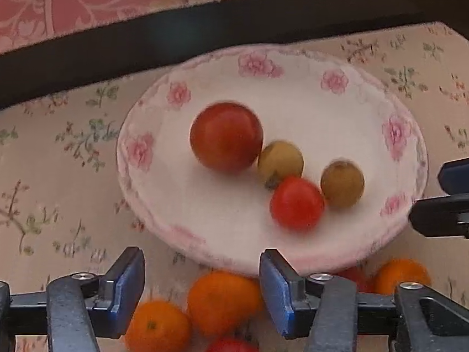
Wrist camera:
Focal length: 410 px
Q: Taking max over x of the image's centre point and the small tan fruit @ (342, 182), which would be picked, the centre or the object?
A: the object
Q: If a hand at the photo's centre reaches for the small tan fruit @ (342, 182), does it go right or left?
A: right
